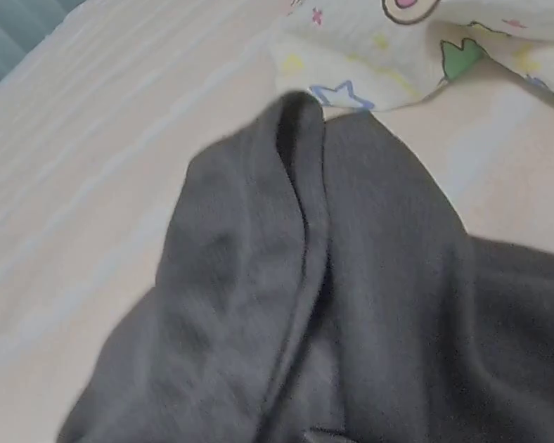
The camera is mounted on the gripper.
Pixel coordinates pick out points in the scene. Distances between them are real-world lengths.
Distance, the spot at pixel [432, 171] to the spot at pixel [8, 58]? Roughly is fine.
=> 51 in
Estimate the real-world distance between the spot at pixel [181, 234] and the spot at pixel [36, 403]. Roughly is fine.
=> 4 in
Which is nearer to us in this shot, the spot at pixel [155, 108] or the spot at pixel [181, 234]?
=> the spot at pixel [181, 234]
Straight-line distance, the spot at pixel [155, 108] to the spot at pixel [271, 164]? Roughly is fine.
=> 6 in
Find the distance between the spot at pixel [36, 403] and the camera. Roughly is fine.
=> 5 in
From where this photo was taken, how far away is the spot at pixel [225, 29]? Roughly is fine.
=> 10 in
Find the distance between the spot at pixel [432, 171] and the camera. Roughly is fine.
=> 5 in
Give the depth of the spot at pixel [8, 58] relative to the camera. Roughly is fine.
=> 36 in
